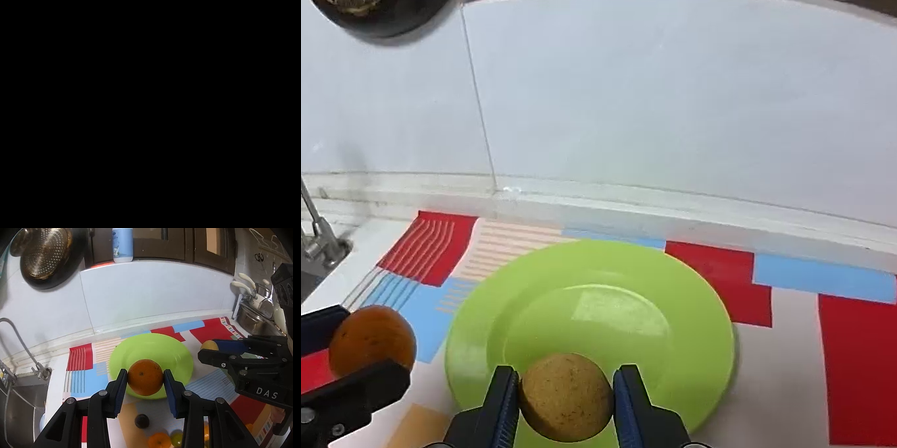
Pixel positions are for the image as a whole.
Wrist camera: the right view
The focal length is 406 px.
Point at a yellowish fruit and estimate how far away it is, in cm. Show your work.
Location: (566, 396)
Edges: (566, 352), (566, 443)
Size in the image = 443 - 352 = 91 px
Real size: about 2.7 cm
Distance from the camera = focal length * real size / size in the image = 406 * 2.7 / 91 = 12.0 cm
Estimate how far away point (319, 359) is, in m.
0.312
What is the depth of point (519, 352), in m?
0.309
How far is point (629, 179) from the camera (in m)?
0.372
